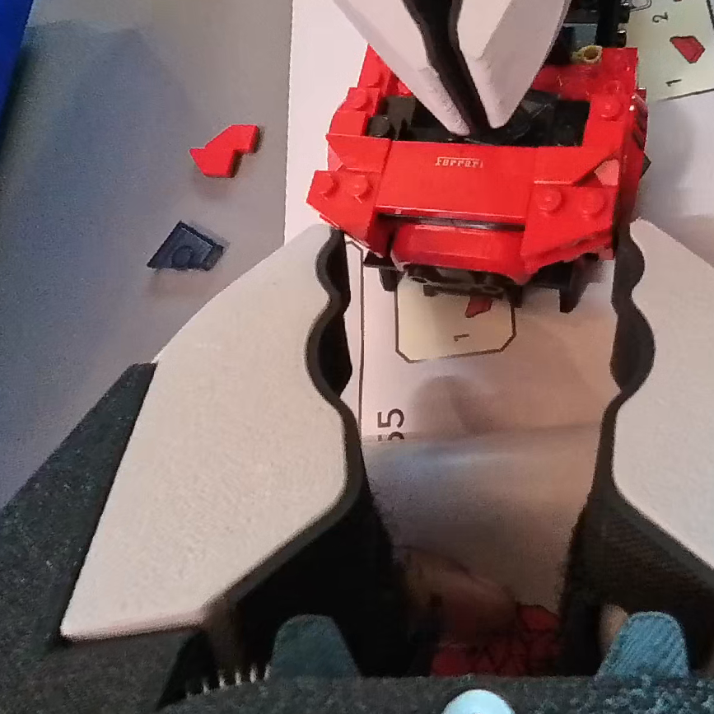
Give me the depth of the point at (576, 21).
15.5cm
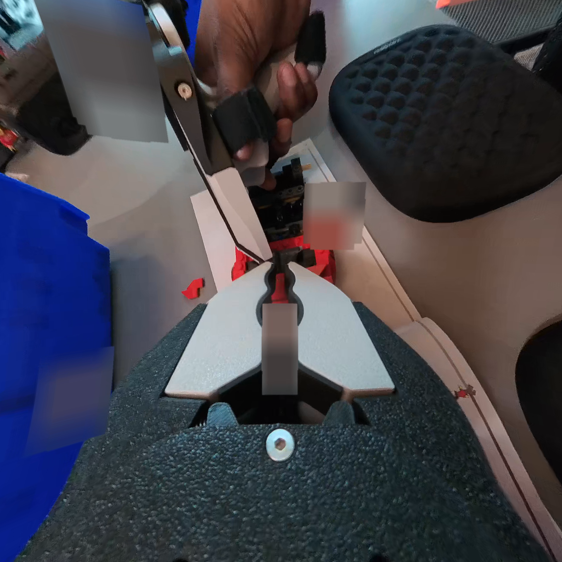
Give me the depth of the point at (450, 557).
3.7cm
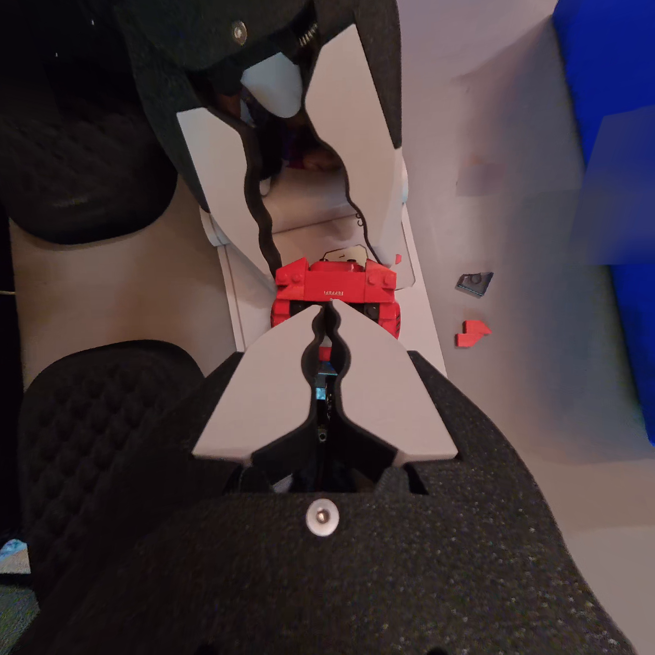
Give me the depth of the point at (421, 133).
17.8cm
